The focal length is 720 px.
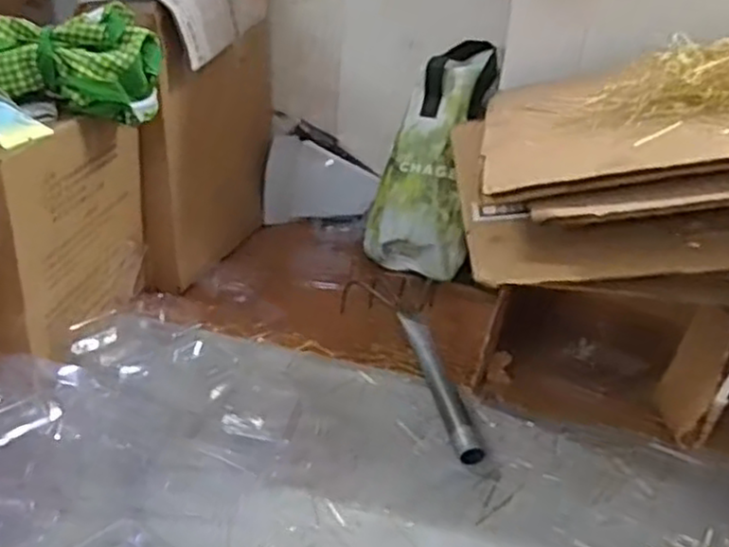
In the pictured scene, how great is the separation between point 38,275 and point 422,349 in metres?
0.420

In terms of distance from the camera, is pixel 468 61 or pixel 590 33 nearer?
pixel 590 33

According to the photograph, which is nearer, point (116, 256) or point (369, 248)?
point (116, 256)

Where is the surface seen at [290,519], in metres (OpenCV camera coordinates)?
(-0.069, 0.211, 0.628)

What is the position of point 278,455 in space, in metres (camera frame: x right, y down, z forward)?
(-0.087, 0.173, 0.690)

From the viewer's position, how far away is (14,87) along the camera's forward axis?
699 millimetres

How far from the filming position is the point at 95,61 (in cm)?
69.4

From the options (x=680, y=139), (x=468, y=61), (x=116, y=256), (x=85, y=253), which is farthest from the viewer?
(x=468, y=61)

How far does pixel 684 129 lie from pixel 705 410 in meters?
0.270

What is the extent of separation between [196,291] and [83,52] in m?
0.386

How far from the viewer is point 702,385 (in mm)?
751

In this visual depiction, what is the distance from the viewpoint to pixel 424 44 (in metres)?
1.099

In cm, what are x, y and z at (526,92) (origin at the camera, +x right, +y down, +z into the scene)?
(17.3, -20.7, 87.2)

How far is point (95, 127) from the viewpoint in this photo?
2.474 feet

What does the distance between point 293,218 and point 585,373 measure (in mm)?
511

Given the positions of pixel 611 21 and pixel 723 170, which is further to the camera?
pixel 611 21

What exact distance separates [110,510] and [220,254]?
1.757ft

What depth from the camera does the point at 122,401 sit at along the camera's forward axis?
69.9cm

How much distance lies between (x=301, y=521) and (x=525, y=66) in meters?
0.618

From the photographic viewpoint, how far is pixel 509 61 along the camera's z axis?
947mm

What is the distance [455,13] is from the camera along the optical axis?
42.14 inches

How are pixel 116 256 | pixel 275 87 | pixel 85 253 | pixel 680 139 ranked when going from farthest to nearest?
pixel 275 87
pixel 116 256
pixel 85 253
pixel 680 139

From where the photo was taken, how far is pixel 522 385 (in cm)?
84.7
